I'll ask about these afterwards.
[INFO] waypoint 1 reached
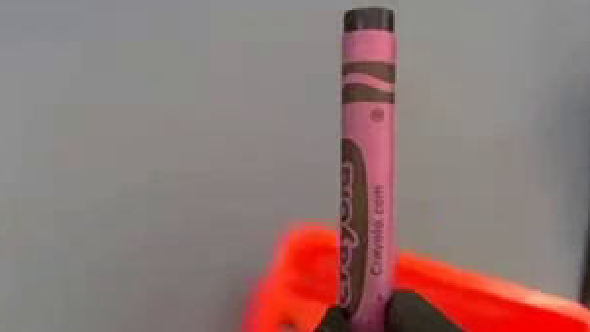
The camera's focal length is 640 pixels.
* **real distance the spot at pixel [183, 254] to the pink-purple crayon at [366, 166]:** 12.9 cm
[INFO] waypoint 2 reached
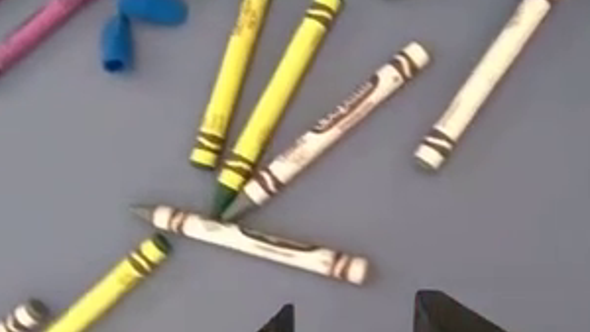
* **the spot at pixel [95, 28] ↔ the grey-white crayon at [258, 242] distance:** 11.0 cm
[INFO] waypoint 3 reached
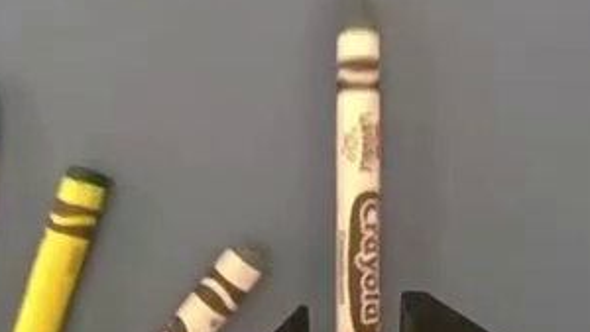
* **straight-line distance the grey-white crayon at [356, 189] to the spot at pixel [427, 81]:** 2.8 cm
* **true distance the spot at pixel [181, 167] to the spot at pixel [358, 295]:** 4.5 cm
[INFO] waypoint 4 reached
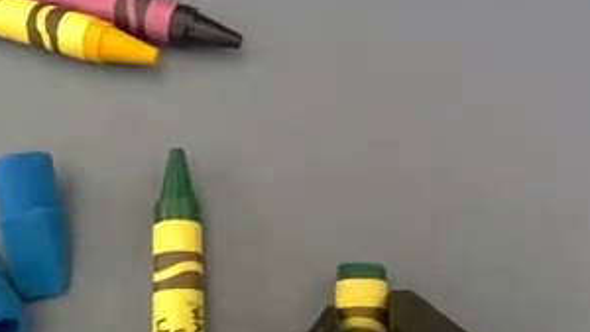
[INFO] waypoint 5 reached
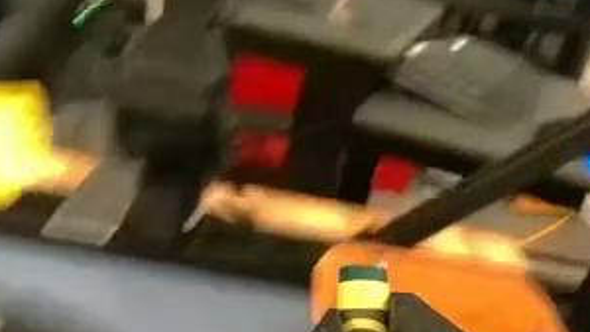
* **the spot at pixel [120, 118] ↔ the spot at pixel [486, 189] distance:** 26.5 cm
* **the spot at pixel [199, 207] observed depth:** 51.4 cm
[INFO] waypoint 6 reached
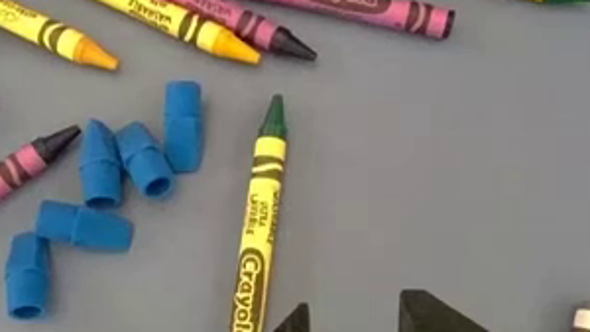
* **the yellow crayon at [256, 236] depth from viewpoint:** 16.8 cm
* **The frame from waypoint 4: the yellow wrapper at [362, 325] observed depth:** 9.6 cm
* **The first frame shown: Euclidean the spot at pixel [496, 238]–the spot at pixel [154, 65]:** 15.5 cm
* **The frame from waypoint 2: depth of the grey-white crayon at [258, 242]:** 21.9 cm
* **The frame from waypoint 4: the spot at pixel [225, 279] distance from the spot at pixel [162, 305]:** 1.2 cm
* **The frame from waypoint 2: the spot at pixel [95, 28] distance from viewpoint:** 25.4 cm
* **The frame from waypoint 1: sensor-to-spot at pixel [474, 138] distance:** 27.0 cm
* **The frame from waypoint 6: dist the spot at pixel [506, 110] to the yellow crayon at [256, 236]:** 8.1 cm
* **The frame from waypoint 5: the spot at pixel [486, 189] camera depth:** 46.3 cm
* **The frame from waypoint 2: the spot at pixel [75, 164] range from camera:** 24.4 cm
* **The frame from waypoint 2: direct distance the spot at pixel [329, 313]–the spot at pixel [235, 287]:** 3.5 cm
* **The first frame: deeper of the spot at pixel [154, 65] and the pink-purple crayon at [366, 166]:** the spot at pixel [154, 65]
